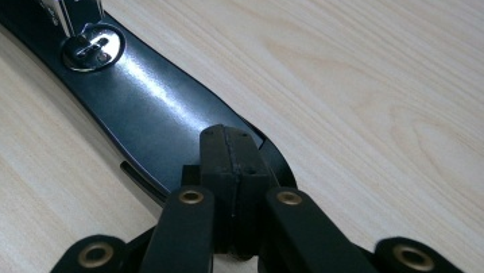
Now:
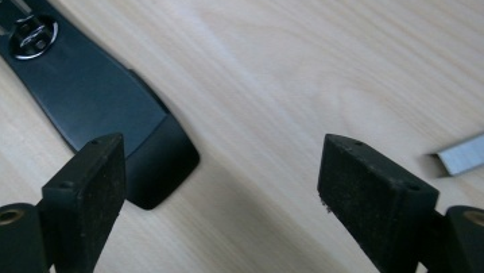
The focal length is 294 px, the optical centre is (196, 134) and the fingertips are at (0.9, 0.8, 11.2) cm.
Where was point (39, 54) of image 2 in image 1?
[99, 67]
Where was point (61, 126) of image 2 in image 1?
[132, 151]
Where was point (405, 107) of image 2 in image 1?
[475, 141]
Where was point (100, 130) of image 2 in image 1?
[186, 158]
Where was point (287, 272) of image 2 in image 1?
out of view
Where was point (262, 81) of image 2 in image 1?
[338, 111]
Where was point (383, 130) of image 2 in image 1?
[465, 164]
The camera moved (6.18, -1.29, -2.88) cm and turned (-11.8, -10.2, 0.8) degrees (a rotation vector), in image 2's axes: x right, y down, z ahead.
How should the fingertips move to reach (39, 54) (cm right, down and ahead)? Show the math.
In image 1: (99, 67)
Lens distortion: small
Corrected for the turn = (99, 67) rotated by (11.8, 10.2, -0.8) degrees = (149, 5)
Shift in x = 149 - 39 = 110 px
Pixels from centre = 149 - 196 = -47 px
Depth = (focal length * move right - pixels from centre * move ahead) / shift = (294 * 6.18 - (-47) * (-2.88)) / 110 = (1816.92 - 135.36) / 110 = 1681.56 / 110 = 15.3 cm
Right of the camera = (x - centre x) * depth / focal length = (39 - 196) * 15.3 / 294 = -8.2 cm
Down from the camera = (y - centre y) * depth / focal length = (54 - 134) * 15.3 / 294 = -4.2 cm
Offset = (right, down, depth) - fingertips = (-8.2, -4.2, 15.3) - (0.9, 0.8, 11.2) = (-9.1, -5.0, 4.1) cm
Between the fingers? no
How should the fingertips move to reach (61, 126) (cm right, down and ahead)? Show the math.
In image 1: (132, 151)
Lens distortion: small
Corrected for the turn = (132, 151) rotated by (11.8, 10.2, -0.8) degrees = (185, 91)
Shift in x = 185 - 61 = 124 px
Pixels from centre = 185 - 196 = -11 px
Depth = (focal length * move right - pixels from centre * move ahead) / shift = (294 * 6.18 - (-11) * (-2.88)) / 124 = (1816.92 - 31.68) / 124 = 1785.24 / 124 = 14.4 cm
Right of the camera = (x - centre x) * depth / focal length = (61 - 196) * 14.4 / 294 = -6.6 cm
Down from the camera = (y - centre y) * depth / focal length = (126 - 134) * 14.4 / 294 = -0.4 cm
Offset = (right, down, depth) - fingertips = (-6.6, -0.4, 14.4) - (0.9, 0.8, 11.2) = (-7.5, -1.2, 3.2) cm
Between the fingers? no
